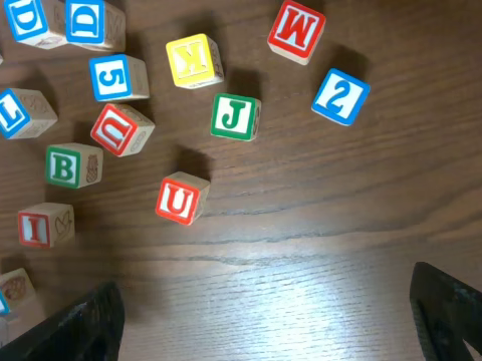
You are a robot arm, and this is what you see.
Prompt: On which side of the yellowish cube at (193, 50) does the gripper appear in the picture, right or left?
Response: right

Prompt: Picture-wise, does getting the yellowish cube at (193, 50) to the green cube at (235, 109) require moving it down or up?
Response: down

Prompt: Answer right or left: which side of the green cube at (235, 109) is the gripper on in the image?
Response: right

